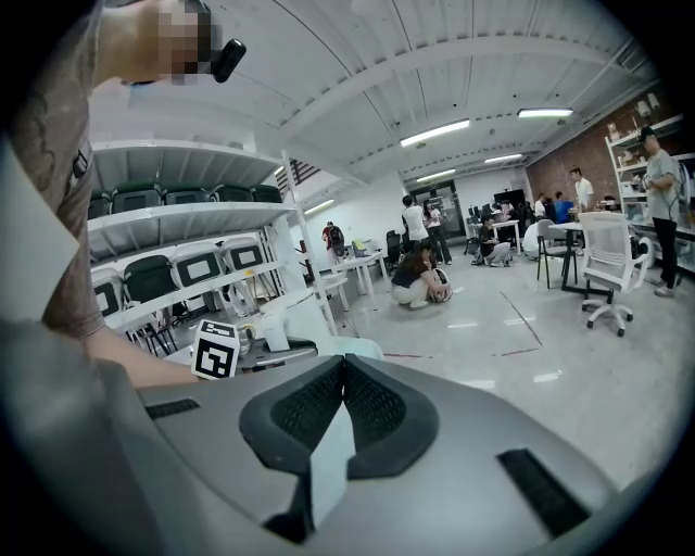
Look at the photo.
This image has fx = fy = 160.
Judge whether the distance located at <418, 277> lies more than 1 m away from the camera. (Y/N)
Y.
